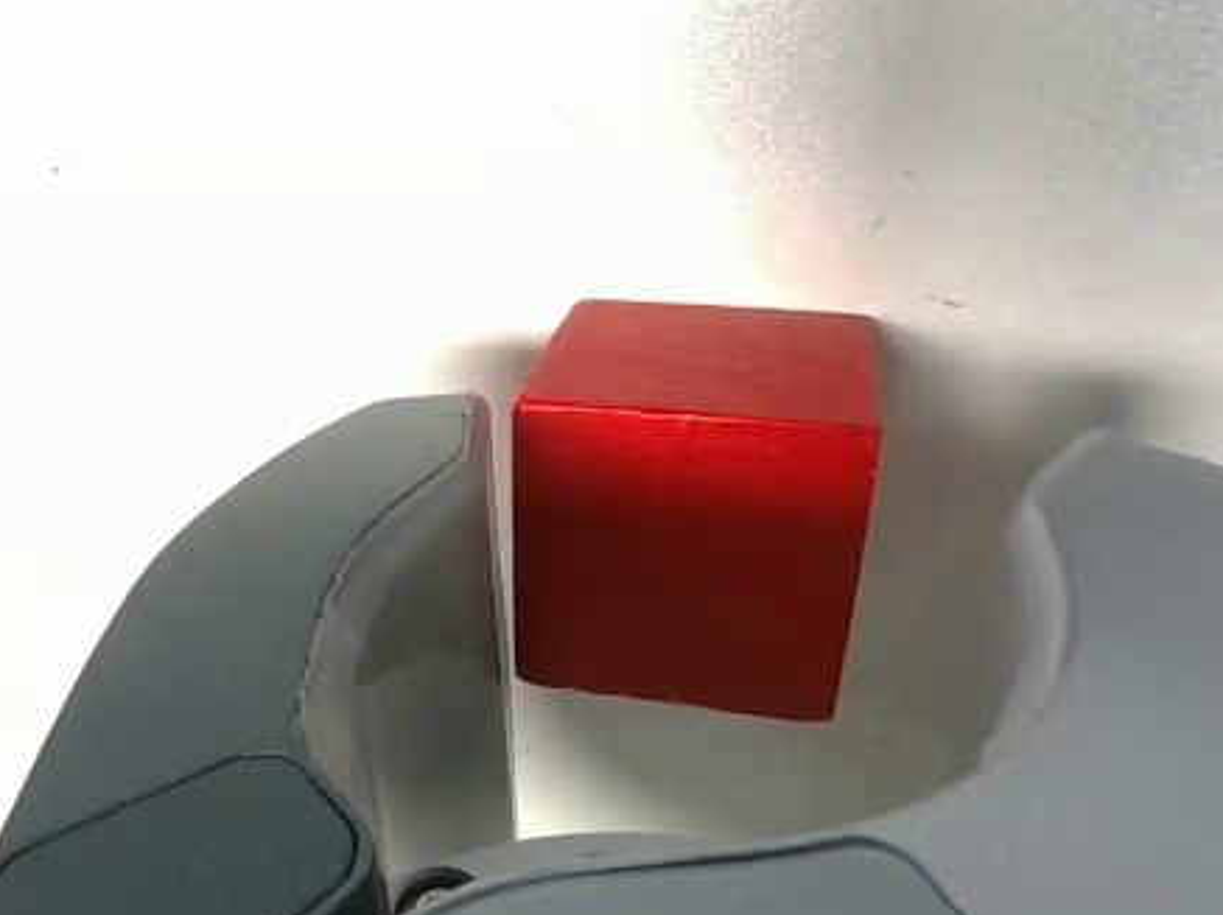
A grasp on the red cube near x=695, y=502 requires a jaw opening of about 4.0 centimeters.
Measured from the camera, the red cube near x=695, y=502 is 12.1 centimeters away.
